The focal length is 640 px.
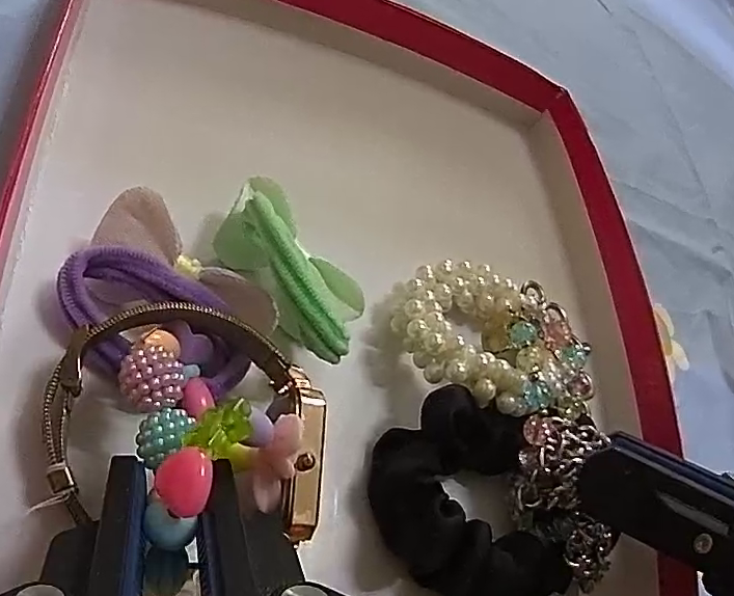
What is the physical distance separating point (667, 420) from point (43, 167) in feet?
0.702

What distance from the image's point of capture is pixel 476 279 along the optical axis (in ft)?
0.654

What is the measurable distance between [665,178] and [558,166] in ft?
0.422

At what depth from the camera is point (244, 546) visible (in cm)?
8.7

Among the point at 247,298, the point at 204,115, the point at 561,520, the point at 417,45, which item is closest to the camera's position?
the point at 247,298

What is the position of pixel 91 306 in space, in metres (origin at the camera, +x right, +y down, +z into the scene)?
(-0.059, 0.002, 0.128)

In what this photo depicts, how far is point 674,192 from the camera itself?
0.354m

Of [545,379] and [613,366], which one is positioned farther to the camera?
[613,366]

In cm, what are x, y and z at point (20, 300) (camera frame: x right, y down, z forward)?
(-8.0, 0.0, 13.4)

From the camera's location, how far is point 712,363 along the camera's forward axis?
0.295 m

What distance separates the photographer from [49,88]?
0.148 m

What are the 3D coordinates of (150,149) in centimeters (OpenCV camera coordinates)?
(-6.2, -4.4, 17.6)

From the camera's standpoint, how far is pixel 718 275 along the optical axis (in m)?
0.345

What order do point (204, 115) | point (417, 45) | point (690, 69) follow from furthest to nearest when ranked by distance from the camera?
point (690, 69) → point (417, 45) → point (204, 115)

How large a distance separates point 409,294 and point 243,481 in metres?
0.085

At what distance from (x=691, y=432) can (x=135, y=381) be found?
242 mm

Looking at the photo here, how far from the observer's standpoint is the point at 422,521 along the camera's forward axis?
145mm

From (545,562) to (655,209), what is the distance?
0.765ft

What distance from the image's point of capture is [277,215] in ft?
0.528

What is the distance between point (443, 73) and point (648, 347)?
0.138 metres

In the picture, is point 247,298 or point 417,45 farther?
point 417,45

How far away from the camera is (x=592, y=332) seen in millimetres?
240
